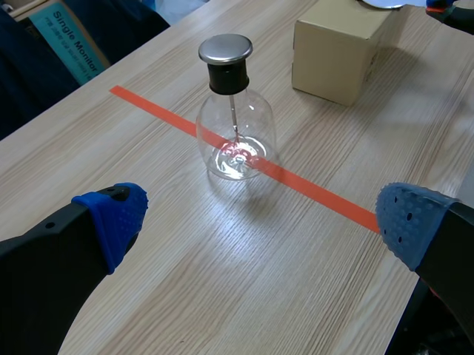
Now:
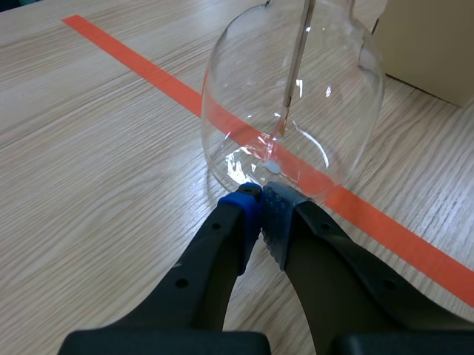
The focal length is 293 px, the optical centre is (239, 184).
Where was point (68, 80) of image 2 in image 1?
[125, 130]
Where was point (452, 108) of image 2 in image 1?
[343, 108]
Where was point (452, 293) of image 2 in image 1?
[323, 204]
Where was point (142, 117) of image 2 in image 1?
[169, 145]
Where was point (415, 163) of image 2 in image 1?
[316, 145]
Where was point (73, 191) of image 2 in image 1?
[145, 187]
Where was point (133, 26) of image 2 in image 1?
[152, 87]
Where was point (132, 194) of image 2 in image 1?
[172, 184]
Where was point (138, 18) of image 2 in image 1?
[153, 80]
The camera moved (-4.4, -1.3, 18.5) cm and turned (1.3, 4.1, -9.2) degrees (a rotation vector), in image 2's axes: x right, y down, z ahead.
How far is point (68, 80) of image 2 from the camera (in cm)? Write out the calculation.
In image 1: (125, 130)
Lens distortion: small
With the camera's turn undone = (125, 130) rotated by (-1.3, -4.1, 9.2) degrees = (111, 116)
Shift in x = 111 - 68 = 43 px
Pixels from centre = 111 - 239 = -128 px
Depth = (focal length × move right - pixels from centre × move ahead) / shift = (293 × (-4.4) - (-128) × 18.5) / 43 = (-1289.2 - (-2368)) / 43 = 1078.8 / 43 = 25.1 cm
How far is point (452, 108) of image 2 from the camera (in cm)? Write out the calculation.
In image 1: (343, 108)
Lens distortion: small
With the camera's turn undone = (343, 108) rotated by (-1.3, -4.1, 9.2) degrees = (329, 132)
Shift in x = 329 - 452 = -123 px
Pixels from centre = 329 - 239 = 90 px
Depth = (focal length × move right - pixels from centre × move ahead) / shift = (293 × (-4.4) - 90 × 18.5) / (-123) = (-1289.2 - 1665) / (-123) = -2954.2 / (-123) = 24.0 cm
